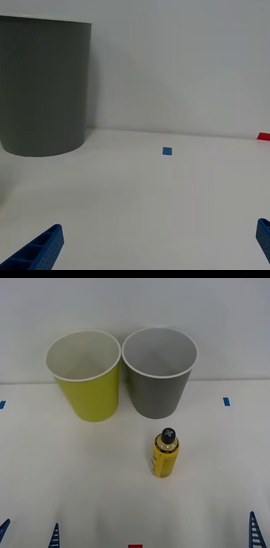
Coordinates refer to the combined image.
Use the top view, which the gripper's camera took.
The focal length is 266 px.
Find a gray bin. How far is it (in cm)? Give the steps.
Pixel: (43, 85)
Endpoints: (45, 19), (45, 156)
Apparent span = 156 - 19 = 137 px
True span ~ 22.5 cm
Distance from the camera = focal length * true span / apparent span = 266 * 22.5 / 137 = 43.7 cm
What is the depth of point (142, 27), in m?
0.537
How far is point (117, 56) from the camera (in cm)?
56.4
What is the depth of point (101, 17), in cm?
52.7
